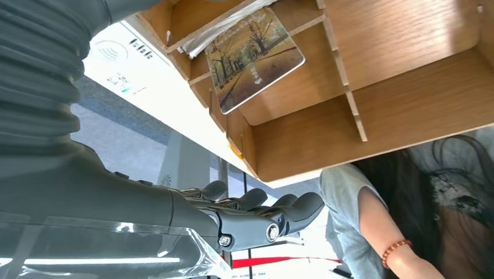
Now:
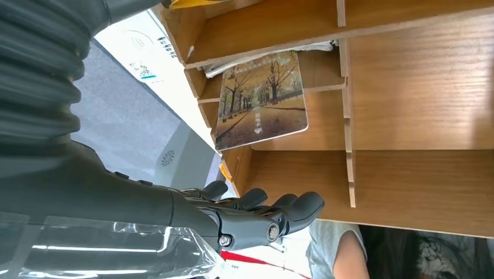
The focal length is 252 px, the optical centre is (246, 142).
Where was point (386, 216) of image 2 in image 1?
[398, 139]
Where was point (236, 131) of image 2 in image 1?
[237, 90]
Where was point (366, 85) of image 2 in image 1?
[340, 23]
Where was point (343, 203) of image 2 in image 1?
[354, 142]
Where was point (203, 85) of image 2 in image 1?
[188, 66]
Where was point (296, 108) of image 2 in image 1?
[287, 50]
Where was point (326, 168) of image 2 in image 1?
[327, 118]
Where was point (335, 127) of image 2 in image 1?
[325, 74]
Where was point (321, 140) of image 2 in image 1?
[314, 93]
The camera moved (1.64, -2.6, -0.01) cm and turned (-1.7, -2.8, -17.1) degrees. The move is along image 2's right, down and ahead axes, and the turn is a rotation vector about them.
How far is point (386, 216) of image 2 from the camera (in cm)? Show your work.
In image 1: (398, 139)
Lens distortion: small
Corrected for the turn = (398, 139) rotated by (1.7, 2.8, 17.1) degrees = (410, 179)
Parallax in y = 179 − 216 = -37 px
Pixels from centre = 179 − 142 = 37 px
Depth = (focal length × move down − pixels from centre × move ahead) ÷ parallax = (252 × (-2.6) − 37 × (-0.01)) ÷ (-37) = (-655.2 − (-0.37)) ÷ (-37) = -654.83 ÷ (-37) = 17.7 cm
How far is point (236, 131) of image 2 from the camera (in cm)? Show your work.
In image 1: (237, 90)
Lens distortion: small
Corrected for the turn = (237, 90) rotated by (1.7, 2.8, 17.1) degrees = (266, 84)
Parallax in y = 84 − 131 = -47 px
Pixels from centre = 84 − 142 = -58 px
Depth = (focal length × move down − pixels from centre × move ahead) ÷ parallax = (252 × (-2.6) − (-58) × (-0.01)) ÷ (-47) = (-655.2 − 0.58) ÷ (-47) = -655.78 ÷ (-47) = 14.0 cm
